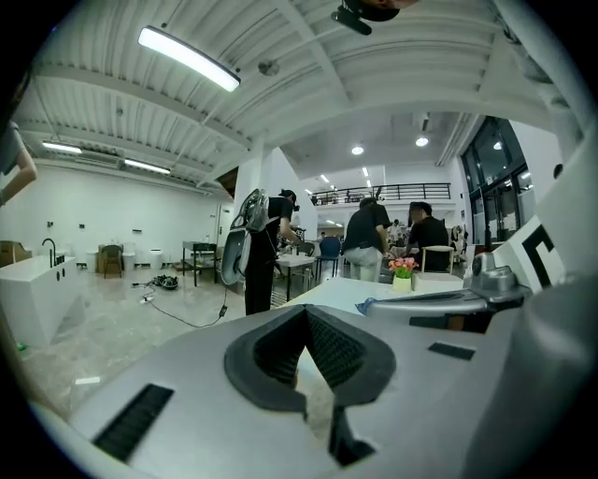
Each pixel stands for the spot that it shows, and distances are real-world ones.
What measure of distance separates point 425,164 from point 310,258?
7612mm

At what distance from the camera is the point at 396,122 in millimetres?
3869

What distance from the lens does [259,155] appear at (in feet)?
6.964

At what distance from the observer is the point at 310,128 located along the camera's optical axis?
69.74 inches

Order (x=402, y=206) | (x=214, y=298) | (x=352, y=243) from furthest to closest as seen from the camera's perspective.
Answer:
(x=402, y=206)
(x=214, y=298)
(x=352, y=243)

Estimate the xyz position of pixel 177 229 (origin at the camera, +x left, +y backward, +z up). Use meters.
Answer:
(3.872, -3.570, 0.181)

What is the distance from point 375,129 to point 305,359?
6.936m

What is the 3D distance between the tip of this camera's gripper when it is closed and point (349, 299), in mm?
584

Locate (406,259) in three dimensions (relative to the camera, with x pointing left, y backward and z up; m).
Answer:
(-0.580, -0.670, -0.134)

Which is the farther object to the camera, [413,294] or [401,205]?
[401,205]

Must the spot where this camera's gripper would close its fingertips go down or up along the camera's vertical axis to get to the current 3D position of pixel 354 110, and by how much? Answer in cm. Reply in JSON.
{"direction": "up", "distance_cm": 161.9}

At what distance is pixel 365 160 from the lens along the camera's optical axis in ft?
21.334

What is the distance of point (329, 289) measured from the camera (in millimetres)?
744

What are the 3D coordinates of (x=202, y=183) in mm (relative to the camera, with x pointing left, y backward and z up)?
(3036, -3635, 1575)

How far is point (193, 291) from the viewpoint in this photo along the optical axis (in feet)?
6.678

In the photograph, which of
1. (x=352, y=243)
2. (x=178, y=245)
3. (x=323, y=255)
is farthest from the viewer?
(x=178, y=245)

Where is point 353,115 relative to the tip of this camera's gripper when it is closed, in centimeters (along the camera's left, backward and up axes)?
(-66.4, -133.7, 161.7)

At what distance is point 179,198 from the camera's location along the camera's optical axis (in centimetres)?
356.0

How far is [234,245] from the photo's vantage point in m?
1.117

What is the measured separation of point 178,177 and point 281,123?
150.05 inches

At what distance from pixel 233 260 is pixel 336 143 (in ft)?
22.445

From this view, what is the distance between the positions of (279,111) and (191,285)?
343.1cm

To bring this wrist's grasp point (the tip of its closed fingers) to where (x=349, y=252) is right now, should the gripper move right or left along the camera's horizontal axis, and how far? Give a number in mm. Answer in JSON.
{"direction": "right", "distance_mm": 420}

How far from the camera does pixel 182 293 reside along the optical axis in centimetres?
186.8

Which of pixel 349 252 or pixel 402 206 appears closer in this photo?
pixel 349 252

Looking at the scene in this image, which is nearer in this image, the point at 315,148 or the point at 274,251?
the point at 274,251

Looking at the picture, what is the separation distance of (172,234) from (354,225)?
4951mm
